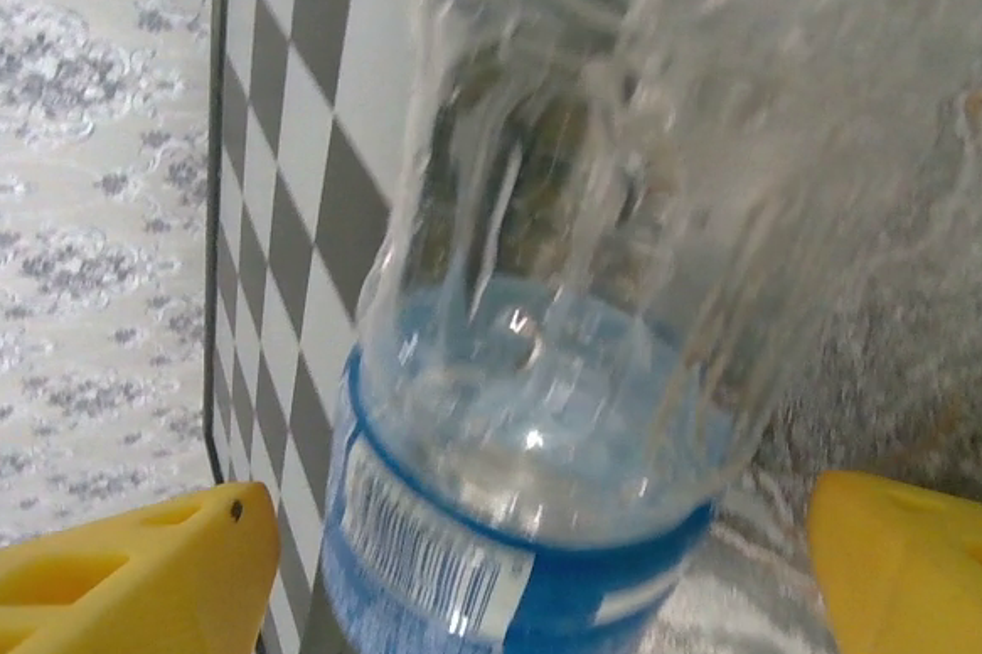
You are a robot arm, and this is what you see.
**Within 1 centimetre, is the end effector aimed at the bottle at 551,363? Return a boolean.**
False

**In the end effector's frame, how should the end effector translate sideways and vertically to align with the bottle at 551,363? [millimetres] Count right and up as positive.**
1, 21

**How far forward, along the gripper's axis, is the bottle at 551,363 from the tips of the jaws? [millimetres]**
6

